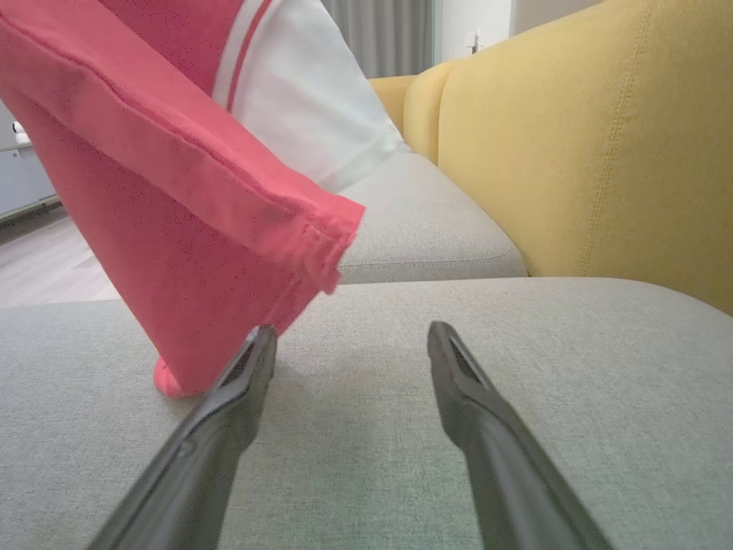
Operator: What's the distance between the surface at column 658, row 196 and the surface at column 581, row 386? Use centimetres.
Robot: Roughly 37.4 centimetres.
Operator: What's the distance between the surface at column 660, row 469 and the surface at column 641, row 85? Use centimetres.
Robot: Roughly 45.0 centimetres.
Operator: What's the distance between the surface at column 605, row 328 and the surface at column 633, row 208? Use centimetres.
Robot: Roughly 26.8 centimetres.
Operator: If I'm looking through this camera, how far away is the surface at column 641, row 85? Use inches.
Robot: Roughly 18.1 inches.
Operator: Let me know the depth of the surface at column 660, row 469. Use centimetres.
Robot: Roughly 19.2 centimetres.
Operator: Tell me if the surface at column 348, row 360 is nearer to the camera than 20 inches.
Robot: Yes.
